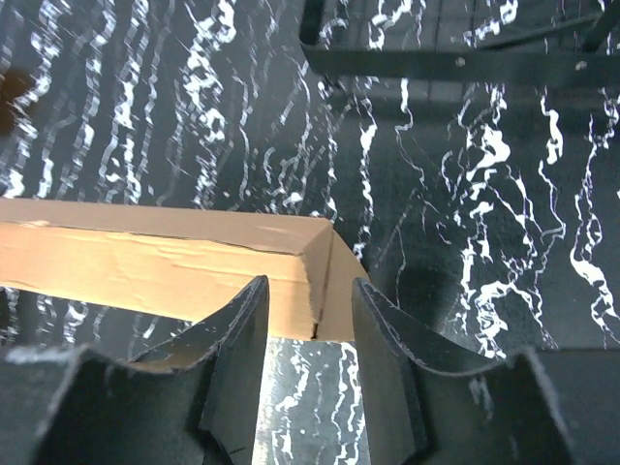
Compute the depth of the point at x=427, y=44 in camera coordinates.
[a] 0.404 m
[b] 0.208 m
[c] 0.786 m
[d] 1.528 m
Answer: [a]
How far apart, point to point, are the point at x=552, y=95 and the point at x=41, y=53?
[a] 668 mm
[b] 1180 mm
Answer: [a]
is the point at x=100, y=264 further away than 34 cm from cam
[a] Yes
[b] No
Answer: [b]
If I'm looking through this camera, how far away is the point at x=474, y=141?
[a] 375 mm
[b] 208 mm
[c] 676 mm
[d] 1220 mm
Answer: [a]
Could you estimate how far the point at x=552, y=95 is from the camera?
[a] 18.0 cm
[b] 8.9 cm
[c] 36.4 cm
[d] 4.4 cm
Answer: [c]
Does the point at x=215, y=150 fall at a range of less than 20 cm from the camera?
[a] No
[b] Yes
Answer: [a]
